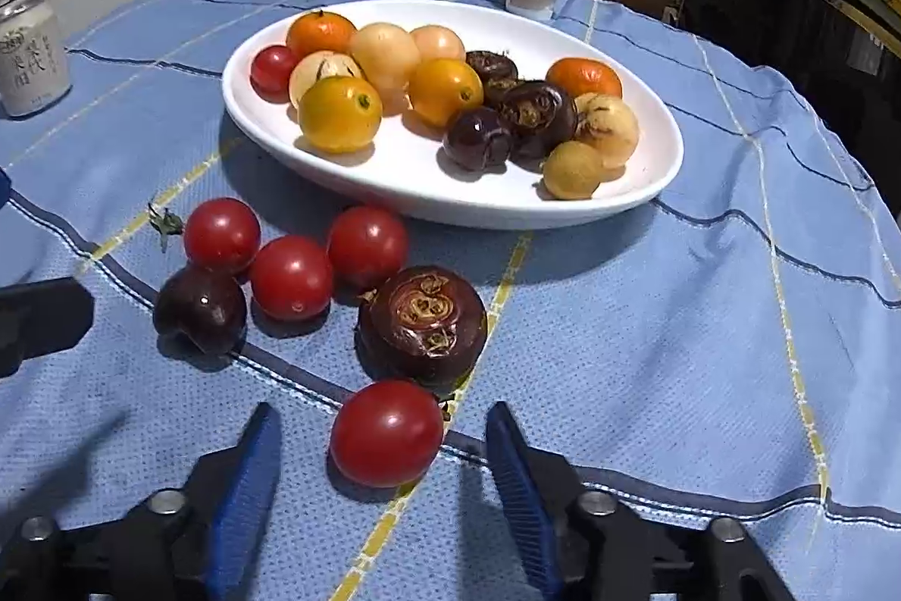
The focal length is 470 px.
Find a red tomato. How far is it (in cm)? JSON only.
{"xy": [388, 433], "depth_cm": 11.9}
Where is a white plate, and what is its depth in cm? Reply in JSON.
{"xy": [442, 196], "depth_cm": 15.4}
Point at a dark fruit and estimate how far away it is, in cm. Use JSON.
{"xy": [202, 306], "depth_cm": 14.2}
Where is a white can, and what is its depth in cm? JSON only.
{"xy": [26, 49], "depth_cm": 23.7}
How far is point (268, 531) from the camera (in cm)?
11.9
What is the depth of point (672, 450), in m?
0.135
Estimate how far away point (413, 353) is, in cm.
13.9
